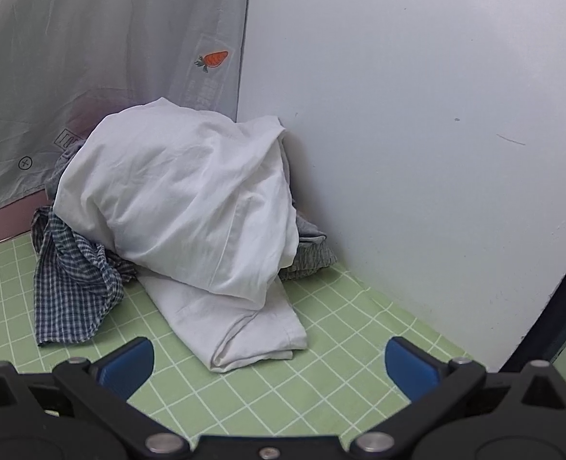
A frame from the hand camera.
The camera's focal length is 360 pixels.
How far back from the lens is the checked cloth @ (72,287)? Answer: 443 mm.
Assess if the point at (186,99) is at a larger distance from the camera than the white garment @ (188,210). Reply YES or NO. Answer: YES.
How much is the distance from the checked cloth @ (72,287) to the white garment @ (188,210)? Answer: 206 mm.
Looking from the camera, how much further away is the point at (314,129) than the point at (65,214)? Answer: 137 mm.
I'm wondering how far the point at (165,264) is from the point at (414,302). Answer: 353 mm.
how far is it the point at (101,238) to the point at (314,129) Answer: 364 mm.
